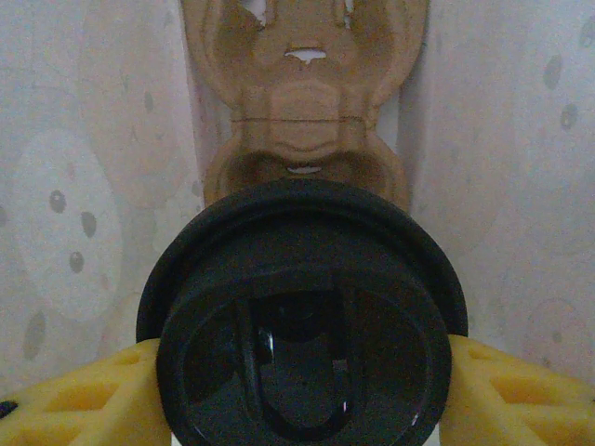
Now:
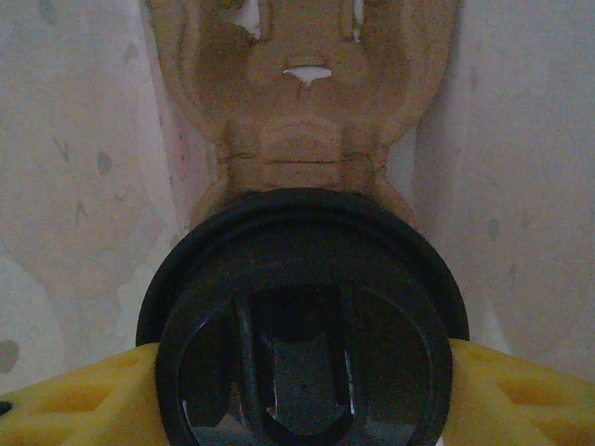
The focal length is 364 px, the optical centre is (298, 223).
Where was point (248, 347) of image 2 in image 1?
moved
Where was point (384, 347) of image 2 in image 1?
moved
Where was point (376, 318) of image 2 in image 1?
moved
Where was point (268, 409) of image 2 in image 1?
moved
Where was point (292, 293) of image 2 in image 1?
moved
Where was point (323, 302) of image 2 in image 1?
moved
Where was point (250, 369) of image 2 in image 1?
moved
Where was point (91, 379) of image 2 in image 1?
on the gripper
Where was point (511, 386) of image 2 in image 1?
on the gripper
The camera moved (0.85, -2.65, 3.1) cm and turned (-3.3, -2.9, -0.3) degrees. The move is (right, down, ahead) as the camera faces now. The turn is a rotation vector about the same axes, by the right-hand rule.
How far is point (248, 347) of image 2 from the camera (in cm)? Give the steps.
Match in image 1: it moved, so can't triangulate
Estimated depth ~ 7.3 cm
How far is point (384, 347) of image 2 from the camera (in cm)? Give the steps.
Match in image 1: it moved, so can't triangulate
Estimated depth ~ 7.5 cm
